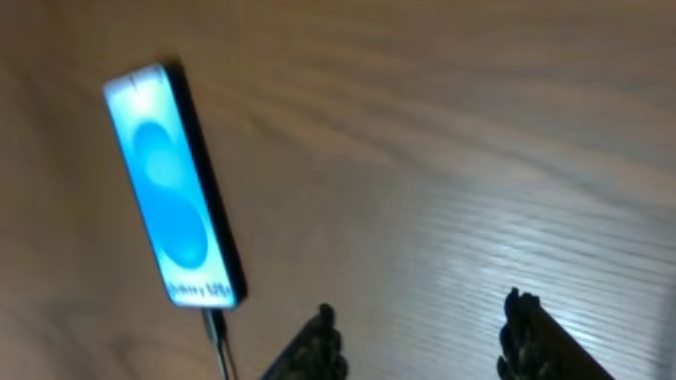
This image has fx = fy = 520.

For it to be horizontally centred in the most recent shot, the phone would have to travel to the right.
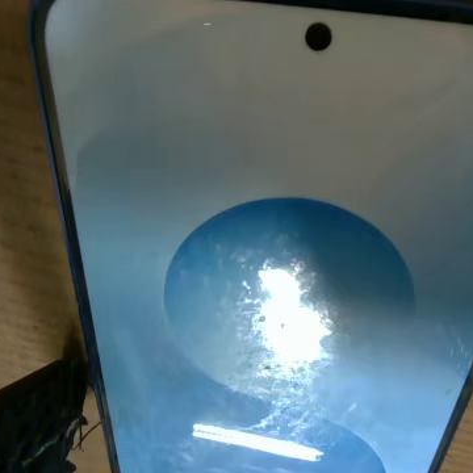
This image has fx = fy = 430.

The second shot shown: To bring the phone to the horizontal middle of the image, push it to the left.
